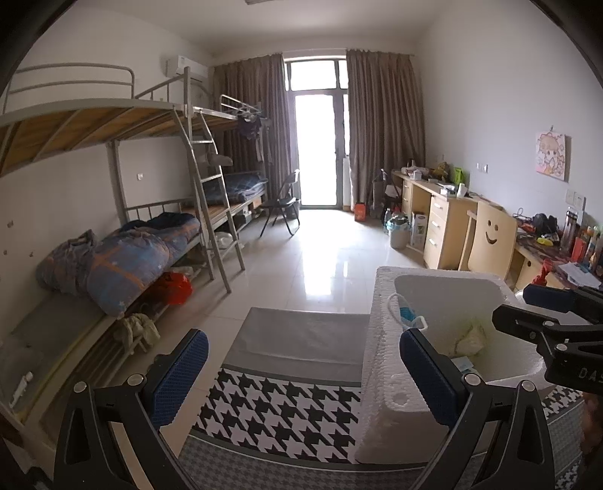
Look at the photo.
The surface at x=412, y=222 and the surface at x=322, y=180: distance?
A straight line from the surface at x=412, y=222 to the surface at x=322, y=180 would be 1.82 meters long.

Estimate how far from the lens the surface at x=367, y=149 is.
From the lens, the surface at x=367, y=149 is about 3.09 meters away.

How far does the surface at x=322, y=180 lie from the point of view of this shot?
In camera coordinates, the surface at x=322, y=180 has a depth of 3.59 meters.

